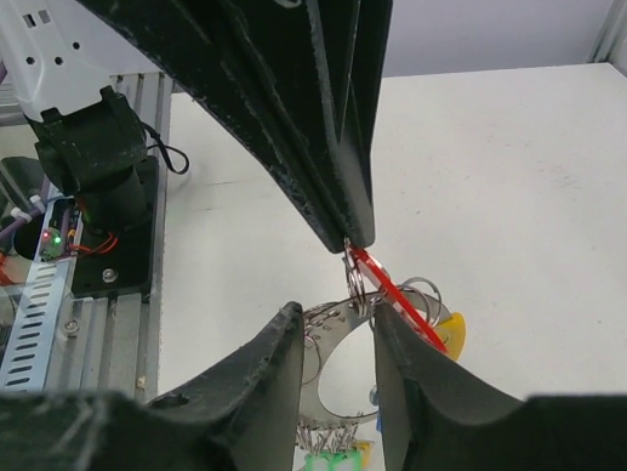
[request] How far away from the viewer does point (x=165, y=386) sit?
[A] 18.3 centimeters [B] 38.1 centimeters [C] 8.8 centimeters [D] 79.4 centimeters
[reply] [B] 38.1 centimeters
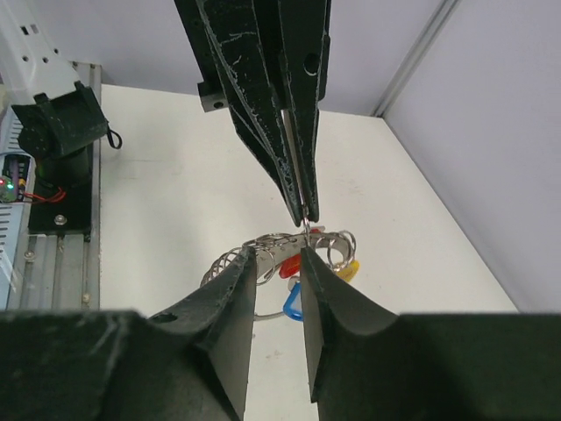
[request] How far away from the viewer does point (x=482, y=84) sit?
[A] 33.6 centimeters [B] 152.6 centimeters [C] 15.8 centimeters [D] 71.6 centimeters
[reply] [D] 71.6 centimeters
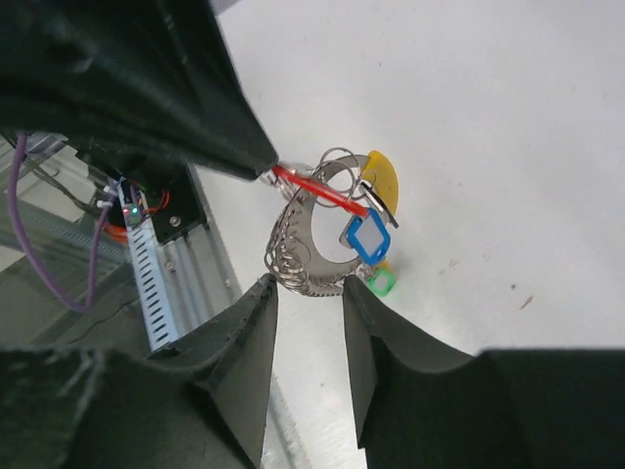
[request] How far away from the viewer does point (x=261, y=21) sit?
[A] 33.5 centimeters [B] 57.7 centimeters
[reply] [B] 57.7 centimeters
